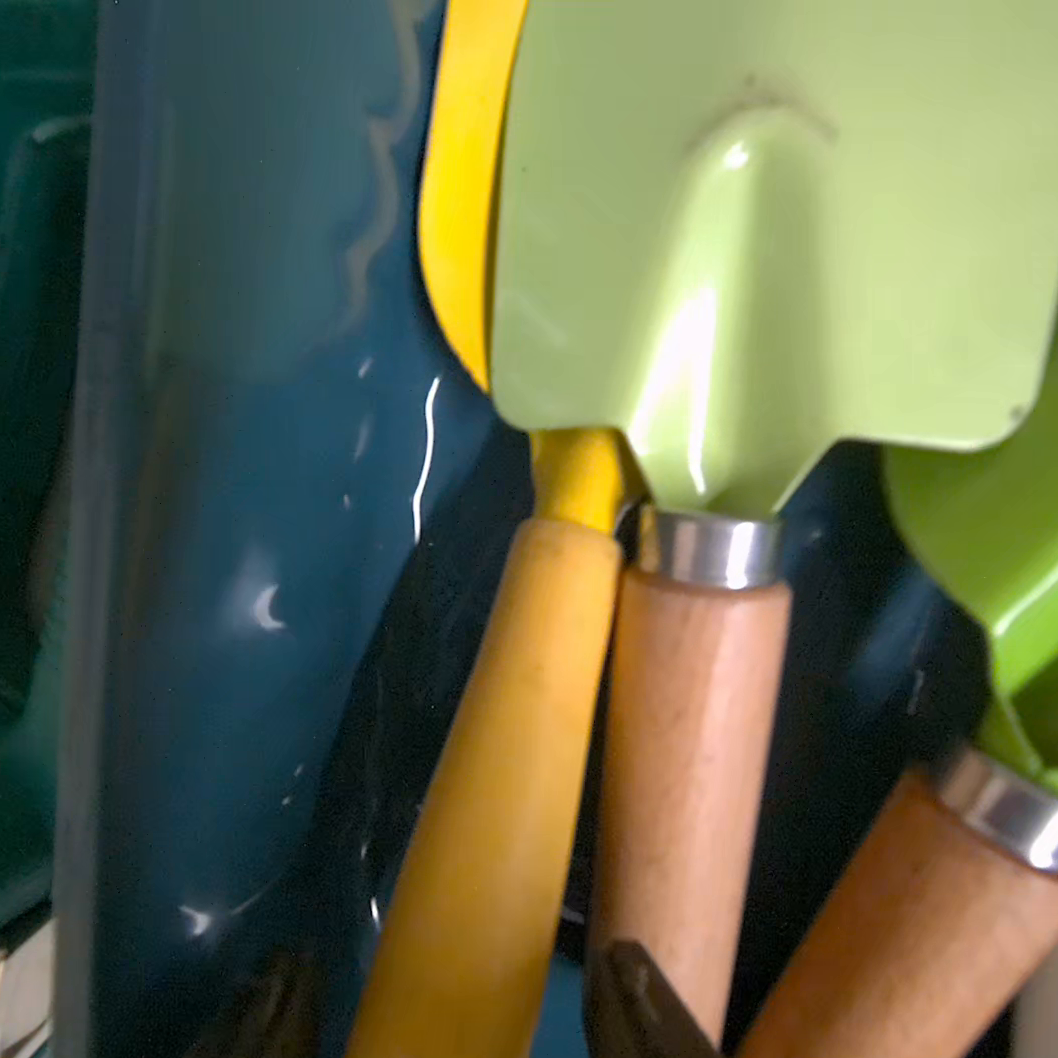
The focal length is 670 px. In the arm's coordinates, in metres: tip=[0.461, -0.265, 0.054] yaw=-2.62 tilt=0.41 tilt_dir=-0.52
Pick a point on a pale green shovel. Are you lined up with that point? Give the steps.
Pale green shovel: at (794, 260)
Going straight down, the gripper lands at: (455, 975)
Gap right in the picture ≈ 0.042 m
Gap up in the picture ≈ 0.091 m
Picture right, in the arm's axes = (cos(yaw), sin(yaw)) = (cos(-2.62), sin(-2.62)) = (-0.867, -0.498)
Picture up, in the arm's axes = (-sin(yaw), cos(yaw)) = (0.498, -0.867)
Move = gap right × picture right + gap up × picture up = 0.042 × (-0.867, -0.498) + 0.091 × (0.498, -0.867) = (0.009, -0.100) m
New position = tip + move = (0.461, -0.265) + (0.009, -0.100) = (0.470, -0.365) m
Distance to move = √(0.009² + (-0.100)²) = 0.100 m
Lined up (within 0.02 m)? 0.100 ≥ 0.02, so no
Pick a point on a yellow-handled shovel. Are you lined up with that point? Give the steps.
Yellow-handled shovel: at (483, 777)
Going straight down, the gripper lands at: (455, 975)
Gap right in the picture ≈ 0.005 m
Gap up in the picture ≈ 0.031 m
Picture right, in the arm's axes = (cos(yaw), sin(yaw)) = (cos(-2.62), sin(-2.62)) = (-0.867, -0.498)
Picture up, in the arm's axes = (-sin(yaw), cos(yaw)) = (0.498, -0.867)
Move = gap right × picture right + gap up × picture up = 0.005 × (-0.867, -0.498) + 0.031 × (0.498, -0.867) = (0.011, -0.029) m
New position = tip + move = (0.461, -0.265) + (0.011, -0.029) = (0.472, -0.294) m
Distance to move = √(0.011² + (-0.029)²) = 0.031 m
Lined up (within 0.02 m)? 0.031 ≥ 0.02, so no
